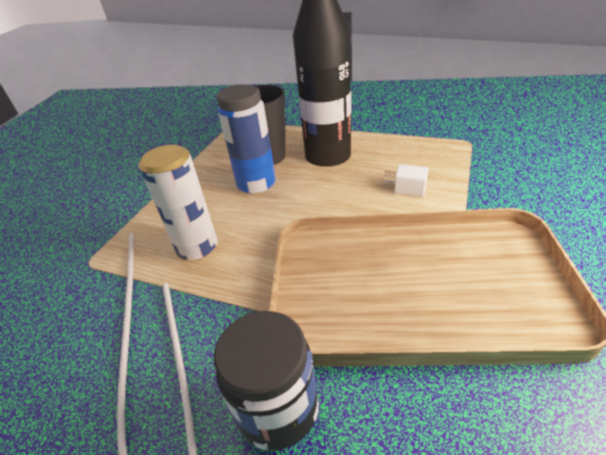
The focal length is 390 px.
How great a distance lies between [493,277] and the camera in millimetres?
413

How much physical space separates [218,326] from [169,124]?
20.75 inches

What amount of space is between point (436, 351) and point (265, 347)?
0.15m

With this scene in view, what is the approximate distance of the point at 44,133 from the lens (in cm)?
81.5

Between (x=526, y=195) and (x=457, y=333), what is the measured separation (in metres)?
0.26

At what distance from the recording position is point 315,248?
18.52 inches

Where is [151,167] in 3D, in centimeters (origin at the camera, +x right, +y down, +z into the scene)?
(-15.3, -6.1, 39.3)

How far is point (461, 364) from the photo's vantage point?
0.34 meters

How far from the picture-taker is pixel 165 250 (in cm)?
49.8

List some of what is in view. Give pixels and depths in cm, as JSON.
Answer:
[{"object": "tray", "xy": [435, 290], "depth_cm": 40.7}, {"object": "jar", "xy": [246, 137], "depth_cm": 50.9}, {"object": "can", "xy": [179, 201], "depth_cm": 41.8}]

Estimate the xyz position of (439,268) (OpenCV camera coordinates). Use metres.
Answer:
(0.150, 0.045, 0.429)

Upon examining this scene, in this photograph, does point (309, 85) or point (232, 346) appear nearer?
point (232, 346)

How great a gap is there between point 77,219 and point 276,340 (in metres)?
0.44

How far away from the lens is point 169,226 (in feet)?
1.45

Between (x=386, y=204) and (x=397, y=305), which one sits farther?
(x=386, y=204)

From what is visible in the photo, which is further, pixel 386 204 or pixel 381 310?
pixel 386 204

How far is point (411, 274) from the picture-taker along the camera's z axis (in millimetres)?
426

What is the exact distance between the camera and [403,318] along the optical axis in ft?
1.26
